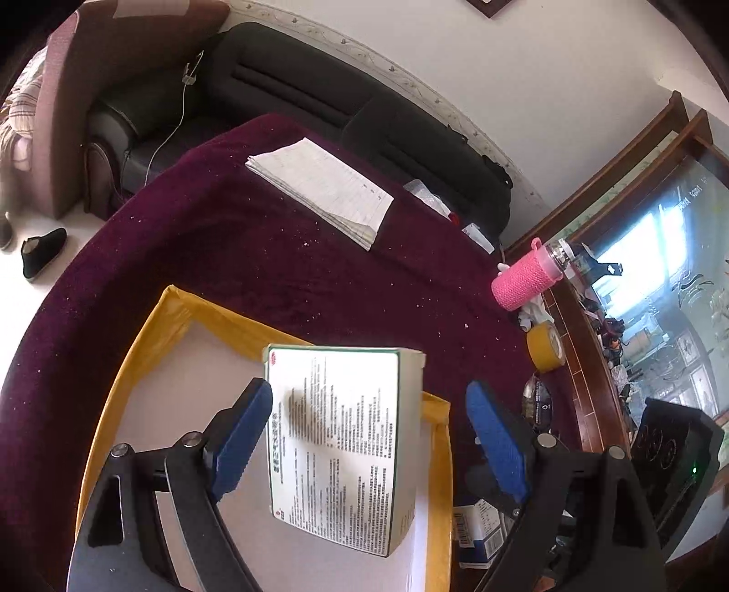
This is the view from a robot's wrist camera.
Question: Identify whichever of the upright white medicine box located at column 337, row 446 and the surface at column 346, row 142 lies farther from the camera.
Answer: surface at column 346, row 142

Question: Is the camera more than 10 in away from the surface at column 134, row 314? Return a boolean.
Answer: false

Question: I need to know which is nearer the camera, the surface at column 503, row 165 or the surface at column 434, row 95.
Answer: surface at column 434, row 95

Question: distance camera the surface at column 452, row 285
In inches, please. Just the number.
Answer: 16.3

